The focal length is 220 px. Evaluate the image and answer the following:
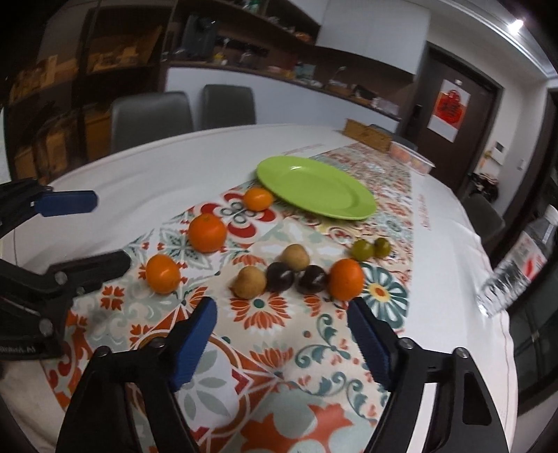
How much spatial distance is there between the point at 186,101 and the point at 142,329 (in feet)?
3.19

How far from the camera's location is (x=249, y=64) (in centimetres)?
130.9

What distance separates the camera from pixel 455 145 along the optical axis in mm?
1625

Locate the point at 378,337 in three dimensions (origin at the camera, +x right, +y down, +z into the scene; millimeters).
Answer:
(39, 40, 75)

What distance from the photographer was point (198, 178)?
323 millimetres

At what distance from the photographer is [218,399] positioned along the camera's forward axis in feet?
0.37

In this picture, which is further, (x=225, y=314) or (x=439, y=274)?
(x=439, y=274)

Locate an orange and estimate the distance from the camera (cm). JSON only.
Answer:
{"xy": [345, 274], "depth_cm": 18.7}

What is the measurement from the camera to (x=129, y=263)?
0.10m

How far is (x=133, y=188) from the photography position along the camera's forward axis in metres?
0.27

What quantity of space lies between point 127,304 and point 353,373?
20.0cm

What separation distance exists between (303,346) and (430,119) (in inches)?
102.28

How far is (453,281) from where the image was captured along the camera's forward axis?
0.28 meters

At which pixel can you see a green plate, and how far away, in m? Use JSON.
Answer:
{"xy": [315, 186], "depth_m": 0.381}

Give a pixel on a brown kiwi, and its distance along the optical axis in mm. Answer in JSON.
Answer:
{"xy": [248, 283], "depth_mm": 171}

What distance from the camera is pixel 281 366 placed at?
0.14 m

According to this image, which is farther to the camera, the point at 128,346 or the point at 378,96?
the point at 378,96

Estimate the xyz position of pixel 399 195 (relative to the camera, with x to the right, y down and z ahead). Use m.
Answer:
(0.307, -0.116, 0.498)

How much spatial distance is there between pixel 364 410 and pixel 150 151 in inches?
21.71

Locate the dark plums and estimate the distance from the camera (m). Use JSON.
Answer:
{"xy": [280, 276], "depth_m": 0.187}

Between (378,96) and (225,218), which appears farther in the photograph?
(378,96)
